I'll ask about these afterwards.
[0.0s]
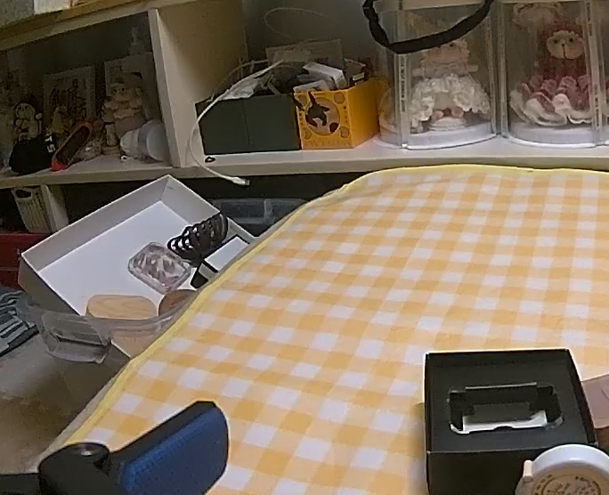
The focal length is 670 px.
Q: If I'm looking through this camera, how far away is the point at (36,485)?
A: 95 mm, roughly.
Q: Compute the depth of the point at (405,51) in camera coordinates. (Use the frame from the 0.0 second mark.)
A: Approximately 850 mm.
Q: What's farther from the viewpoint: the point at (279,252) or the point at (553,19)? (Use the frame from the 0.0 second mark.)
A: The point at (553,19) sits farther back.
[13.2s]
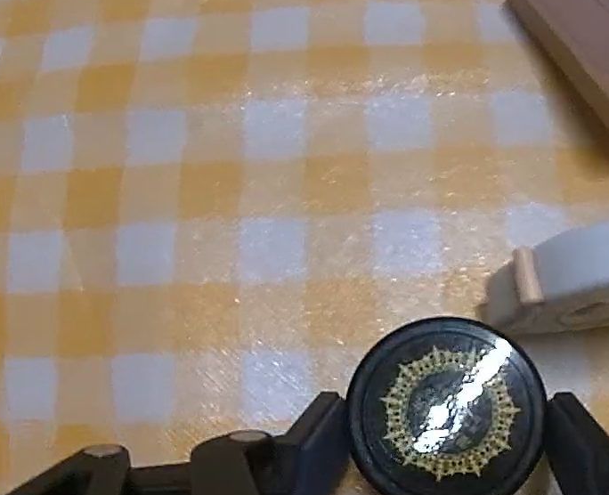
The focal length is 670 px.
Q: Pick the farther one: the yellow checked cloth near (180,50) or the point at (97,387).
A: The yellow checked cloth near (180,50) sits farther back.
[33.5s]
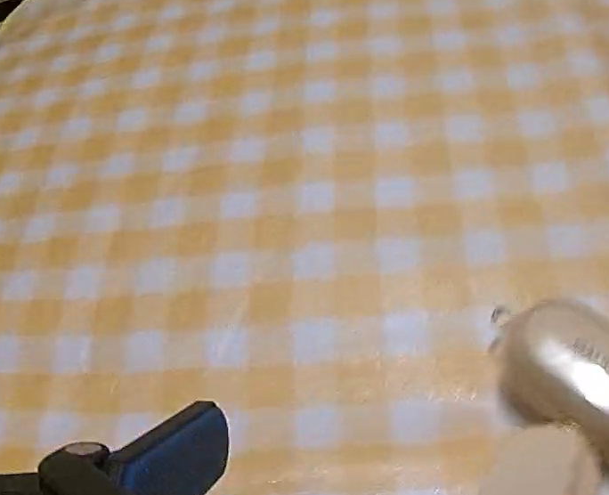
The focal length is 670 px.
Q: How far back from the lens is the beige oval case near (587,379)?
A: 214 mm, roughly.
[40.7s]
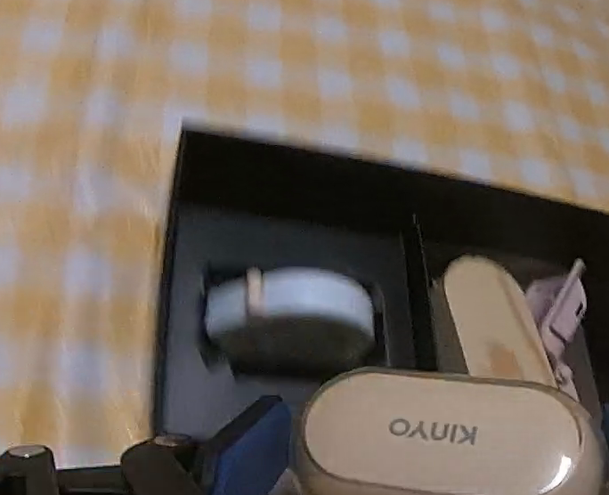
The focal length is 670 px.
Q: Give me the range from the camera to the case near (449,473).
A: The case near (449,473) sits about 116 mm away.
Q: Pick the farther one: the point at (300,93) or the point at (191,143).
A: The point at (300,93) is more distant.
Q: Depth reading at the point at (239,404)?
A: I'd estimate 219 mm.
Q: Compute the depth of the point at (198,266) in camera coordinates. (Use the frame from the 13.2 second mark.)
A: Depth: 191 mm.
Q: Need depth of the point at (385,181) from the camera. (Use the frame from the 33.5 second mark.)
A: Roughly 327 mm from the viewpoint.
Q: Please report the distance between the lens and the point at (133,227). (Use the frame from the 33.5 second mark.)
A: Roughly 337 mm.
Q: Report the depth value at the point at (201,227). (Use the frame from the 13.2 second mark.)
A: 195 mm or so.
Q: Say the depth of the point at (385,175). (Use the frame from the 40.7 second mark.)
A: About 251 mm.
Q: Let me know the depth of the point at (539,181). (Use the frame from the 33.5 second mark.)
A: Roughly 310 mm from the viewpoint.
